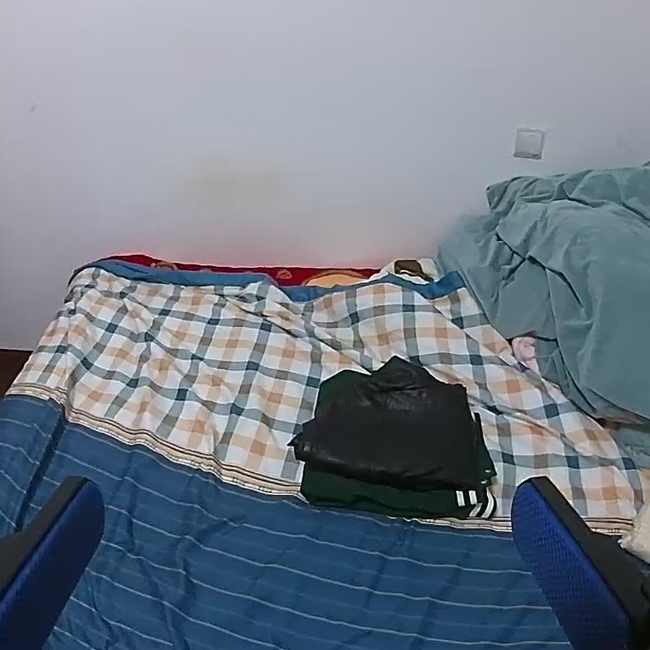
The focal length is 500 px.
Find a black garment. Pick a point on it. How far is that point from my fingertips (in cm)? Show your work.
Where the fingertips would meet: pixel (306, 460), depth ≈ 13.1 cm
Black garment: pixel (394, 428), depth ≈ 79.1 cm
Ahead = object depth - fingertip depth = 79.1 - 13.1 = 66.0 cm
Right of the fingertips ≈ 14.3 cm
Down from the fingertips ≈ 12.4 cm
Distance = √(ahead² + right² + down²) = √(66.0² + 14.3² + 12.4²) = 68.7 cm
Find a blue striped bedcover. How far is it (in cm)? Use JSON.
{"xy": [267, 627], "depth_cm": 60.2}
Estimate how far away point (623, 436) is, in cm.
81.9
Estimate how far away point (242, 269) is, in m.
1.354
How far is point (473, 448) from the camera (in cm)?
76.6
